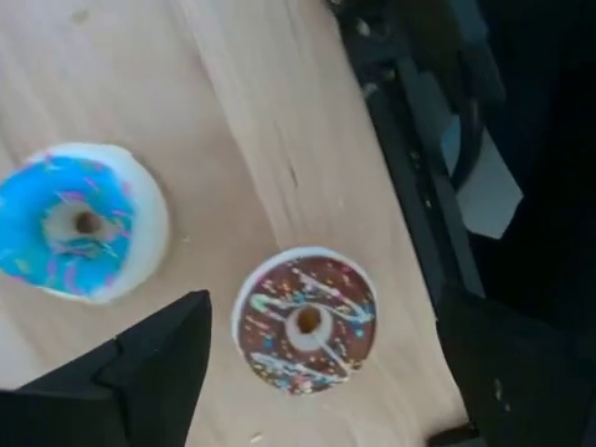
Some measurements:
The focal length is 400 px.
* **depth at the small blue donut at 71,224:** 121 mm
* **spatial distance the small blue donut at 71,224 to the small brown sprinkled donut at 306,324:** 79 mm
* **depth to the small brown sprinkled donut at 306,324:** 126 mm
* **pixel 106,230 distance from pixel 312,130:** 73 mm
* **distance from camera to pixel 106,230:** 119 mm
